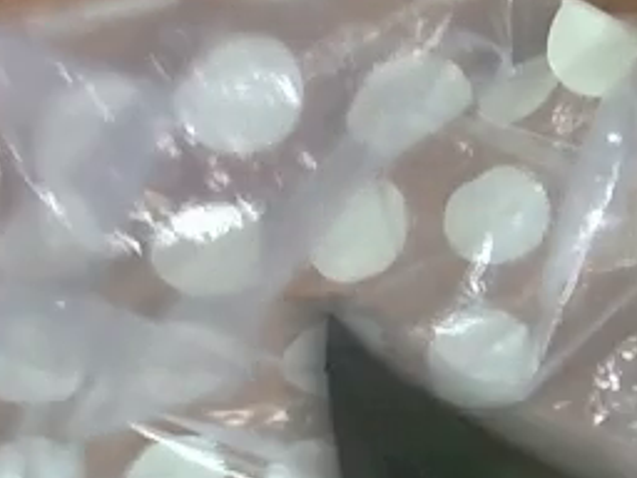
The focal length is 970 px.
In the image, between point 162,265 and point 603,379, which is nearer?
point 162,265

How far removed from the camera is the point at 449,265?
273mm

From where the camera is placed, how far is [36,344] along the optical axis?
252mm

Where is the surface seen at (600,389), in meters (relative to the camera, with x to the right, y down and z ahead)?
(0.079, 0.042, 0.296)

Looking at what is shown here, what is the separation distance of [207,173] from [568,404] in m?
0.128

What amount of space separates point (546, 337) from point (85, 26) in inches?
6.06

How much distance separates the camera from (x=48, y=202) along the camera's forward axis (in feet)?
0.794

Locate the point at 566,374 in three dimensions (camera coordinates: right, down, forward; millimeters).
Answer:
(69, 38, 292)

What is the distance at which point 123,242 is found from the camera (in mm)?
247

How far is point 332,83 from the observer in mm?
248

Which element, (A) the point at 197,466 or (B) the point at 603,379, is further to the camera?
(B) the point at 603,379

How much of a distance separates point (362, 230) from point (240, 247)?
0.033 metres

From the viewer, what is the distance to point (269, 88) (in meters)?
0.244

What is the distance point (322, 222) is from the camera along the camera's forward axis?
0.846 ft

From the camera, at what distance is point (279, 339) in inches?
10.36

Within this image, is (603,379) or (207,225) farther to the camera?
(603,379)

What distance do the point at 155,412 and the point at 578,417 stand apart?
0.405ft

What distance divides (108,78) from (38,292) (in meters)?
0.060

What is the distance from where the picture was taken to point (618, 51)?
0.866 ft

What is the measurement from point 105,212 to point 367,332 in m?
0.078

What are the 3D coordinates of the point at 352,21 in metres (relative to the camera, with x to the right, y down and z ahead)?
(0.008, -0.055, 0.246)
